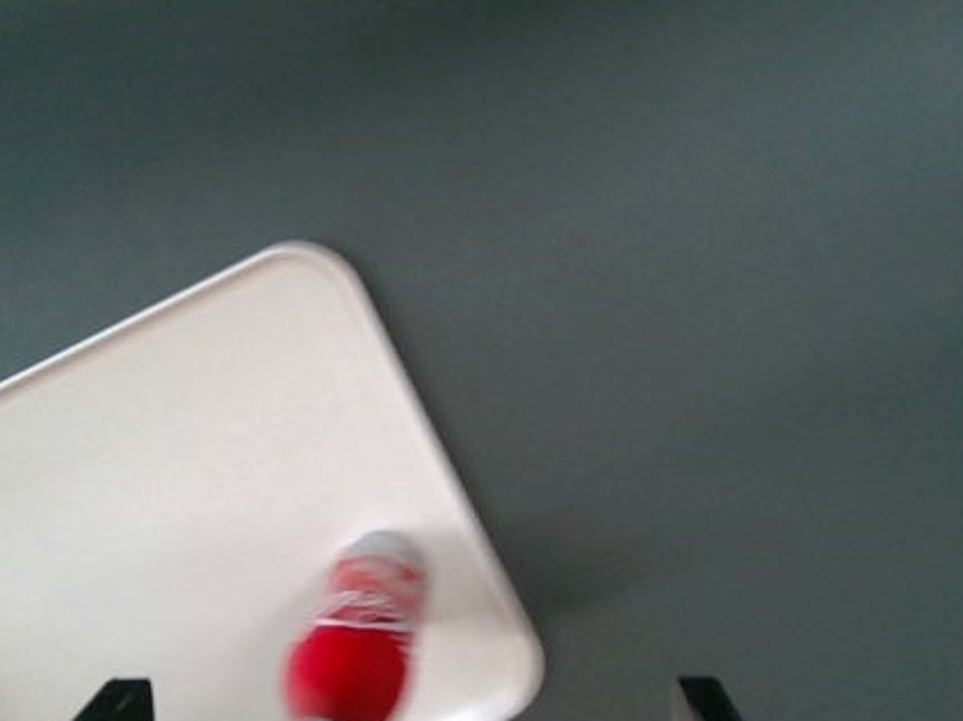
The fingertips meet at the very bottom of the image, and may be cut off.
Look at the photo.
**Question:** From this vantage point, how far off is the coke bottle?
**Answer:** 321 millimetres

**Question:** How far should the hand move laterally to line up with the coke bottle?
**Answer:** Left 33 millimetres

